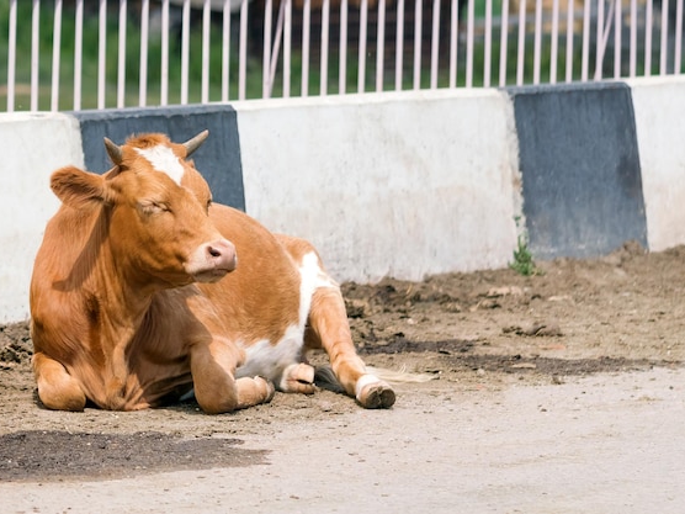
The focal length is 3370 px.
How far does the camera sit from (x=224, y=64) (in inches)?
760

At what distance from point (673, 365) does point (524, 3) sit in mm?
6405

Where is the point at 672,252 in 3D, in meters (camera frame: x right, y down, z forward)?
(2.19, -0.03, 22.33)

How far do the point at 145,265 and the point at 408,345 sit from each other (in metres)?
3.52

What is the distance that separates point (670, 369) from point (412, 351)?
1.64m

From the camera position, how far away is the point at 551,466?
12.0m

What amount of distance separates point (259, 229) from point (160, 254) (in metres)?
2.65

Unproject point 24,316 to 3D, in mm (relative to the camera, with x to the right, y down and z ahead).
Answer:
(-1609, 299, 17009)

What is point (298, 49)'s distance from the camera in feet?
65.6

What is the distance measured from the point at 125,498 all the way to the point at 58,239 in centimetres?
400

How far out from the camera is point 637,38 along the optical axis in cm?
2343

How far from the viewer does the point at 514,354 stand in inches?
662

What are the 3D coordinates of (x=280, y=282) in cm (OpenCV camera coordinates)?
(-30, 13, 1631)

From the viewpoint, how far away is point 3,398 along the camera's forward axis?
14.5 metres

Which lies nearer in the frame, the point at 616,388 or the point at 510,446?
the point at 510,446

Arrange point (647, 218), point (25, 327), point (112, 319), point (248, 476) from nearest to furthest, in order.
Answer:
1. point (248, 476)
2. point (112, 319)
3. point (25, 327)
4. point (647, 218)

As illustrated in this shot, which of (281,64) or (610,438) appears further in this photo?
(281,64)

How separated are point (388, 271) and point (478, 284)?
25.0 inches

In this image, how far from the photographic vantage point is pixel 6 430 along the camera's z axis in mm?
13064

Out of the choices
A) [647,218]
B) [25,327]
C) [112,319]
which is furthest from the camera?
[647,218]

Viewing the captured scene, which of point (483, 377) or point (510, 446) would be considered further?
point (483, 377)

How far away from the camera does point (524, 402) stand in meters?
14.4

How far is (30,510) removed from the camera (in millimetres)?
10477
